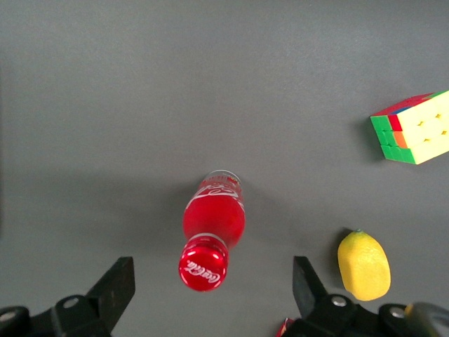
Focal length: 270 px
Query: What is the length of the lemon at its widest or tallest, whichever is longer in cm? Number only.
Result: 8.0
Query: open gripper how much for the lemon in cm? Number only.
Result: 5.7
